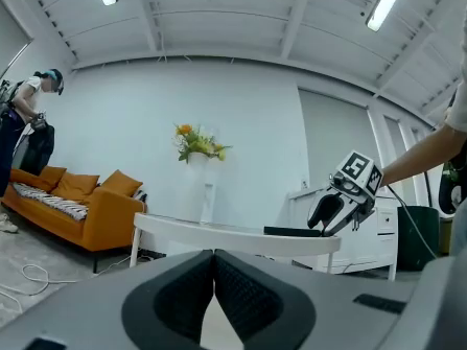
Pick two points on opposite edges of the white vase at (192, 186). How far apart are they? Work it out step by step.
Real size ≈ 8.5 cm
Edge pixels: (179, 185), (204, 188)
Apparent size = sqrt((204 - 179)^2 + (188 - 185)^2) = 25 px
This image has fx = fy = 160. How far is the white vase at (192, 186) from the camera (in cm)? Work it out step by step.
Depth = focal length * real size / apparent size = 160 * 8.5 / 25 = 54.4 cm
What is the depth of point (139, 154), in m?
1.673
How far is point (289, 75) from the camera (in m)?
2.015
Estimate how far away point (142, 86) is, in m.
2.018
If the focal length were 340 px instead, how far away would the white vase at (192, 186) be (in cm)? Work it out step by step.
Depth = focal length * real size / apparent size = 340 * 8.5 / 25 = 115.6 cm
